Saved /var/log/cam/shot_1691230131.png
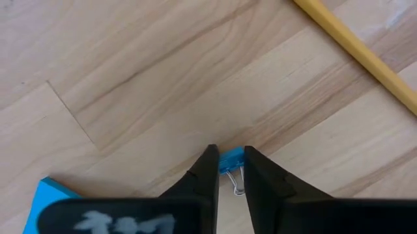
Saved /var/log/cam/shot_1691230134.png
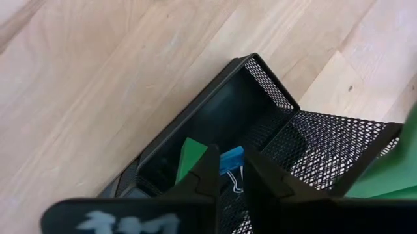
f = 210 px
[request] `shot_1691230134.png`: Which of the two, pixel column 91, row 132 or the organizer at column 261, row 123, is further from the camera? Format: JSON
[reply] {"estimate": "organizer at column 261, row 123"}
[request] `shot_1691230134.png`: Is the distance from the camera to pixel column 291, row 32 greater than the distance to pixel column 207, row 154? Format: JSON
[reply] {"estimate": true}
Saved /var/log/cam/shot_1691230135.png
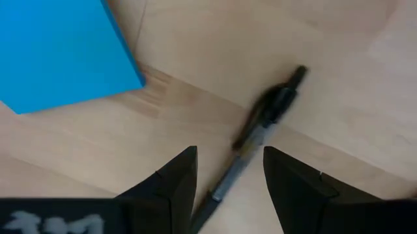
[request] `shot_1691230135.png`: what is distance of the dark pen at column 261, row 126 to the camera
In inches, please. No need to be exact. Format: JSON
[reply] {"estimate_in": 4}
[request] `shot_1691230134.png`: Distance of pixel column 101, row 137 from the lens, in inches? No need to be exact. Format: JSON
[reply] {"estimate_in": 6}
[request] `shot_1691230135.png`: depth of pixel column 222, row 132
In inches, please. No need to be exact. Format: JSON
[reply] {"estimate_in": 5}
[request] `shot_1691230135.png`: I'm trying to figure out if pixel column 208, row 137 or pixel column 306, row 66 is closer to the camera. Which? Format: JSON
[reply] {"estimate": "pixel column 306, row 66"}
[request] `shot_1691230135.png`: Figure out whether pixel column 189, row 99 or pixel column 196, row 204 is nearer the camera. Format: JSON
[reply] {"estimate": "pixel column 189, row 99"}
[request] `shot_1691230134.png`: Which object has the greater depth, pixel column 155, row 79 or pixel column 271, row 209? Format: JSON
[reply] {"estimate": "pixel column 155, row 79"}
